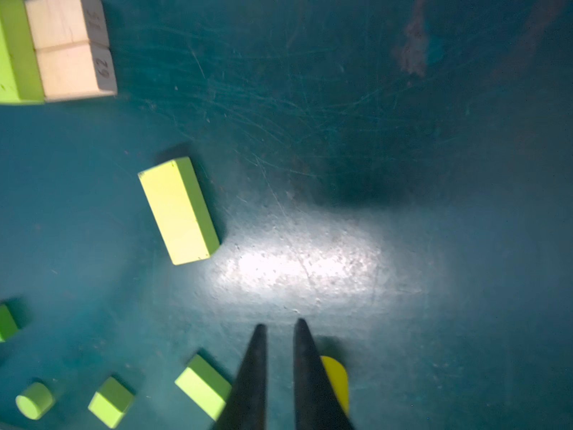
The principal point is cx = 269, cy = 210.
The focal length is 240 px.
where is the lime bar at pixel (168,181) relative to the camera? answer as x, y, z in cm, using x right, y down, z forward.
[-6.4, -1.0, 14.7]
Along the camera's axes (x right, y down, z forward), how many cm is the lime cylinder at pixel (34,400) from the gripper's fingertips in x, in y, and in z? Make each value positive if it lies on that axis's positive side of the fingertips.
[-25.6, 15.4, 16.6]
